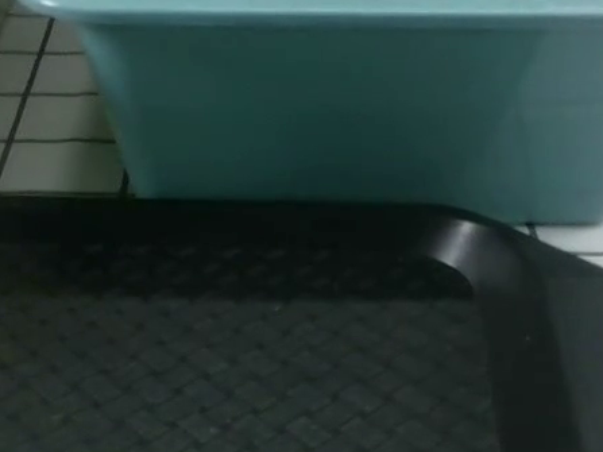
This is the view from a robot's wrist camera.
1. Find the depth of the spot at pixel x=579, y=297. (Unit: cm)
Maybe 35.6 cm.
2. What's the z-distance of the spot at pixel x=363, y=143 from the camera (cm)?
Its depth is about 40.4 cm.
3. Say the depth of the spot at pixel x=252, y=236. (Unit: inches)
About 16.4 in from the camera.
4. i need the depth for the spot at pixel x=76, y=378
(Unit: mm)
Depth: 358 mm.
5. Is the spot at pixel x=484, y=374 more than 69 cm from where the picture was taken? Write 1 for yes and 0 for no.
0
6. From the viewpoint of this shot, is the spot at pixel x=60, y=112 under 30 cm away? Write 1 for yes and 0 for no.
0
